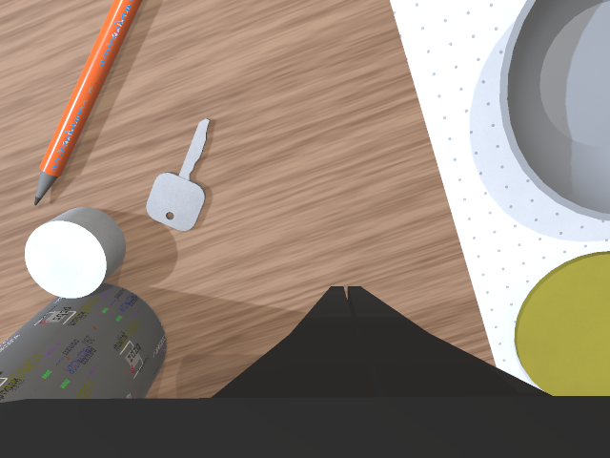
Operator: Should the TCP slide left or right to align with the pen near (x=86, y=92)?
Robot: left
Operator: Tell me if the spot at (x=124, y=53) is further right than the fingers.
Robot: no
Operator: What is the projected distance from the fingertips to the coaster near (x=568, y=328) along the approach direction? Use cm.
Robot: approximately 11.6 centimeters
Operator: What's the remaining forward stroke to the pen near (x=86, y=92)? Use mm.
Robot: approximately 117 millimeters
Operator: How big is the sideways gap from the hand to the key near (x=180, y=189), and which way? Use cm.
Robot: left by 7.1 centimeters
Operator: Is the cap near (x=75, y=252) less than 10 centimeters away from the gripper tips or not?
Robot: no
